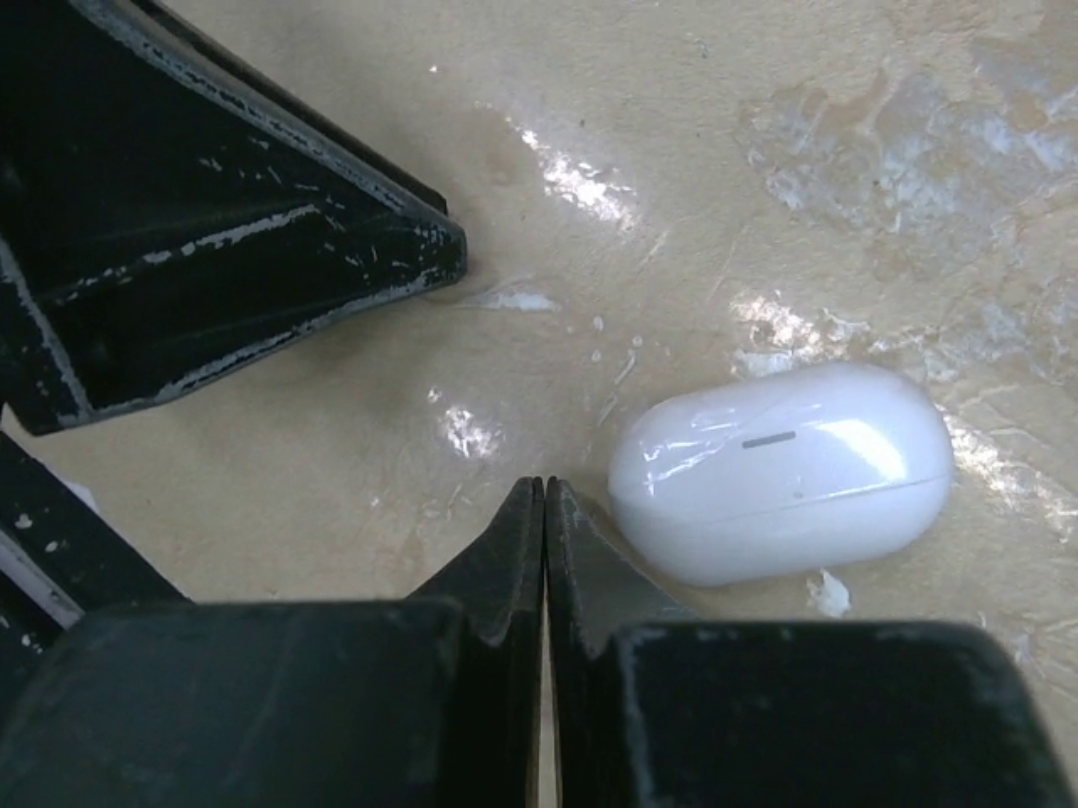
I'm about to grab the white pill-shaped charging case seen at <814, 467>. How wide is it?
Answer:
1.5 inches
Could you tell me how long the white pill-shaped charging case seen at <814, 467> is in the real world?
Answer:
2.5 inches
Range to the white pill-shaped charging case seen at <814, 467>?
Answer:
4.9 inches
